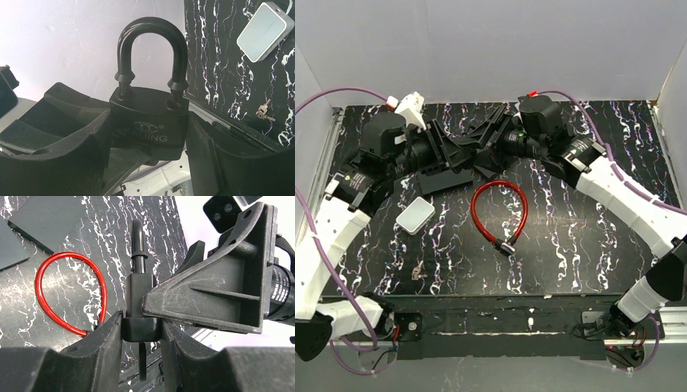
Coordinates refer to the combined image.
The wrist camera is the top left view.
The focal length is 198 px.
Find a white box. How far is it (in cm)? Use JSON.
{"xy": [265, 32], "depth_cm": 37.6}
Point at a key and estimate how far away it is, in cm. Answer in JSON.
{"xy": [265, 112], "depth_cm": 43.9}
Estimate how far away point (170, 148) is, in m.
0.135
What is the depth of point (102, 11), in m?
0.609
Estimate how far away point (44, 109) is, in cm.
19.2
